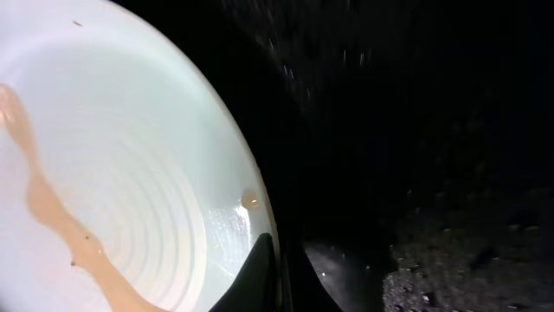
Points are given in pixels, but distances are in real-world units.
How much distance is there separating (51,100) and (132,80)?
0.045 meters

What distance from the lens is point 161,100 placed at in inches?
4.21

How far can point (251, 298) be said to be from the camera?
0.185 feet

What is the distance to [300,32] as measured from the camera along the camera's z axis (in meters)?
0.090

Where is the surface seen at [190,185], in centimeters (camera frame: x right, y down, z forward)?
(-3.3, 1.2, 11.0)

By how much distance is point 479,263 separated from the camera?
8.7 centimetres

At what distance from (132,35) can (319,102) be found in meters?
0.075

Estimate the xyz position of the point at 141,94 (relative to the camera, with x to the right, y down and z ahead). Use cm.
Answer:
(-5.2, -2.4, 10.9)

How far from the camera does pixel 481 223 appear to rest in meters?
0.085

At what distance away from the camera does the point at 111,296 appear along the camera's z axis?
0.127 metres

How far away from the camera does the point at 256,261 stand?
74 millimetres

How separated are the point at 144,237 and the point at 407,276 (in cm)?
10.3

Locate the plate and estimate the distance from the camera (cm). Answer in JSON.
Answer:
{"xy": [130, 173], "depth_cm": 11.7}

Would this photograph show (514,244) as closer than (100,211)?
Yes

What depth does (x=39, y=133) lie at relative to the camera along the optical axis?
0.127 metres

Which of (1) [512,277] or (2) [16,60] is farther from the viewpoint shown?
(2) [16,60]

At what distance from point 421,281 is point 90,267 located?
14.0cm
